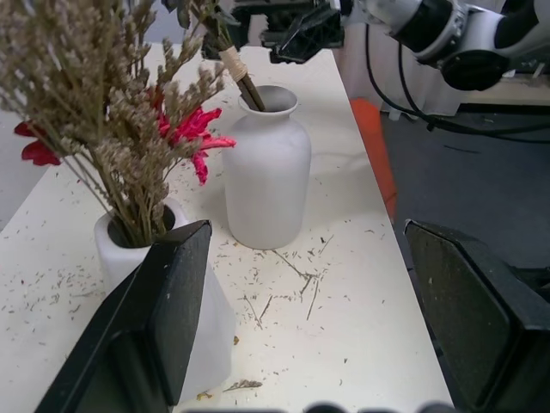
From where this photo was taken, how far away is pixel (146, 192), in meters?
0.134 m
From where this photo was taken, how far away is pixel (67, 283), in meters?
0.288 m
From where this photo was taken, how far away is pixel (382, 317), in meters?
0.279 m
From where this photo was taken, how far away is pixel (117, 74), in meters?
0.109 m
From where this photo was taken, how far away is pixel (33, 110), in meters?
0.110 m
From where this photo was taken, how far away is pixel (219, 362), in meters?
0.218 m
So how far away from us is pixel (134, 119) in this picture, in meters?
0.109 m
Any idea how far pixel (146, 192) is from pixel (219, 362), in meters?
0.136 m
